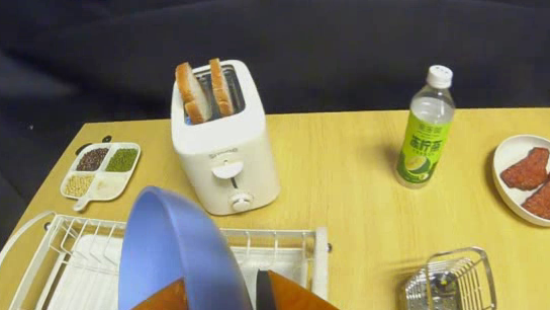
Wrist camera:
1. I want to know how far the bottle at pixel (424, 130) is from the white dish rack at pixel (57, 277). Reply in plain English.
distance from the bottle at pixel (424, 130) to the white dish rack at pixel (57, 277) is roughly 57.6 cm
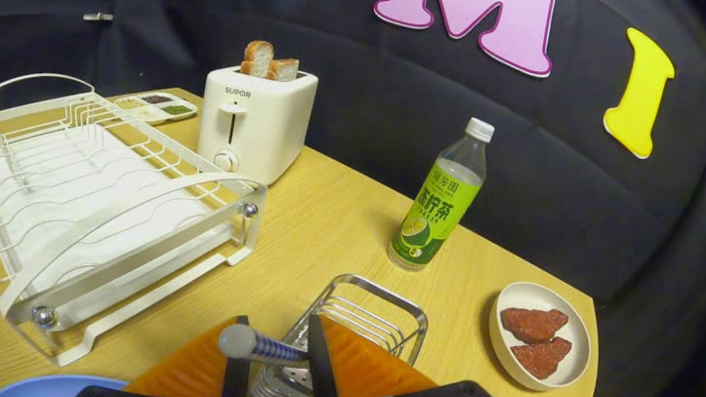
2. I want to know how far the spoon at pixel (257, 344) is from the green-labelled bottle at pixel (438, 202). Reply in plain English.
distance from the spoon at pixel (257, 344) to the green-labelled bottle at pixel (438, 202) is roughly 28.0 cm
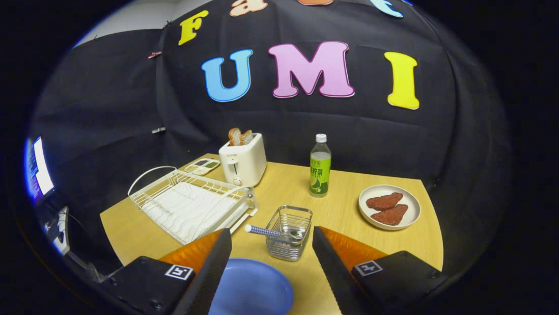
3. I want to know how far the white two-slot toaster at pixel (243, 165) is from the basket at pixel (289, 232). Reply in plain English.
distance from the white two-slot toaster at pixel (243, 165) to the basket at pixel (289, 232) is roughly 28.8 cm
